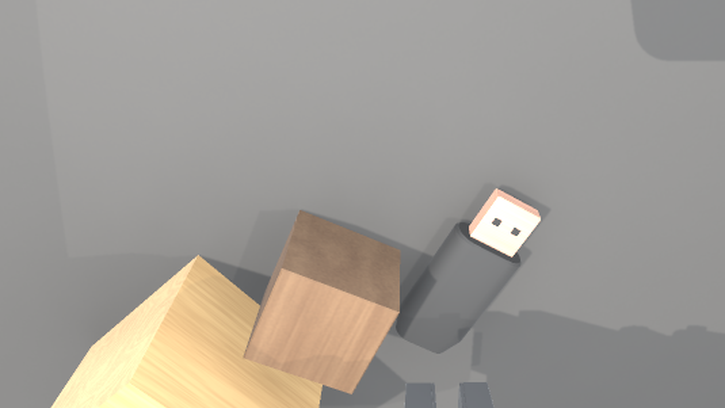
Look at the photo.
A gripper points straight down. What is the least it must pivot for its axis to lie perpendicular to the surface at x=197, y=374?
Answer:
about 90 deg
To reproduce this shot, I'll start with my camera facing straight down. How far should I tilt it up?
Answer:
about 27 deg
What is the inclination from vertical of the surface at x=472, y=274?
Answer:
about 90 deg
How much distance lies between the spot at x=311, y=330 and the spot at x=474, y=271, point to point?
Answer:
about 4.1 cm
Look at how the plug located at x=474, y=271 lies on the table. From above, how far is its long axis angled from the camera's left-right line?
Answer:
about 63 deg
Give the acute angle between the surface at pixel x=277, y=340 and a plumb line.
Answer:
about 90 deg
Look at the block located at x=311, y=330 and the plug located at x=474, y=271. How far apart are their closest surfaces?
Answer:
about 0.6 cm
